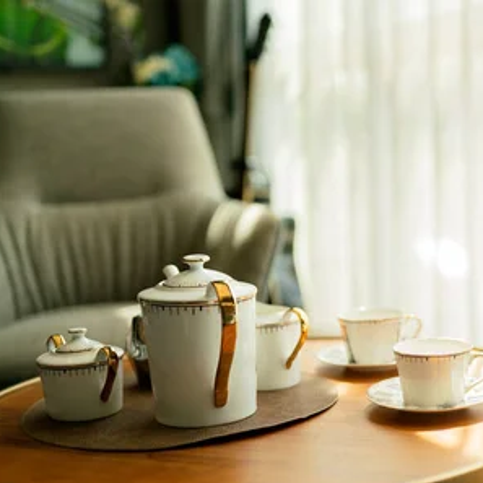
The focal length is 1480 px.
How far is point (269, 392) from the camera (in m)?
1.785
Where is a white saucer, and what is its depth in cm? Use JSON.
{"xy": [397, 404], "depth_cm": 170.9}
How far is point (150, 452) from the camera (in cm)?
158.6
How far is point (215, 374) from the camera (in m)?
1.613
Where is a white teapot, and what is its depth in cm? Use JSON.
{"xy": [200, 345], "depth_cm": 159.2}
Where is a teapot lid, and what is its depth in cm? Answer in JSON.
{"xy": [194, 283], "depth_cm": 160.2}
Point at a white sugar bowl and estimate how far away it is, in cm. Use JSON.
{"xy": [80, 378], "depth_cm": 168.2}
